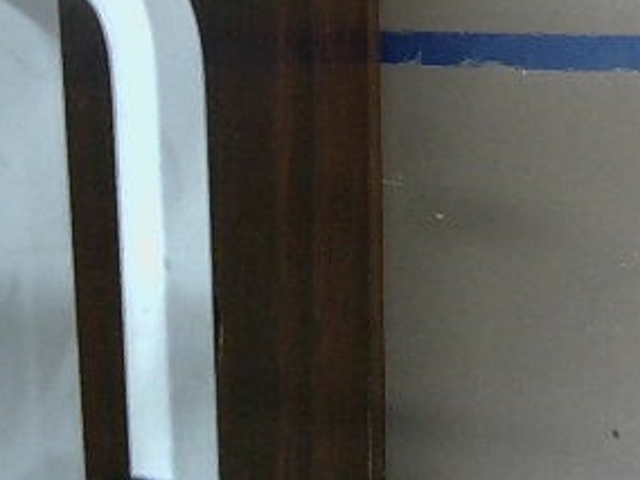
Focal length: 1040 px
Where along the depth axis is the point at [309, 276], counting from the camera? The depth of the point at [309, 276] is 0.269 m.
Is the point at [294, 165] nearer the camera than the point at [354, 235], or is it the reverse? Looking at the point at [294, 165] and the point at [354, 235], the camera sits closer to the point at [294, 165].
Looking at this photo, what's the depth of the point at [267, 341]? The z-distance from the camera to the point at [267, 341] is 0.251 m.
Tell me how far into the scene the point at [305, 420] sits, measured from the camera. The camera sees the point at [305, 420] at a depth of 0.276 m.
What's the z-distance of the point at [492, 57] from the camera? The point at [492, 57] has a depth from the camera of 0.285 m.
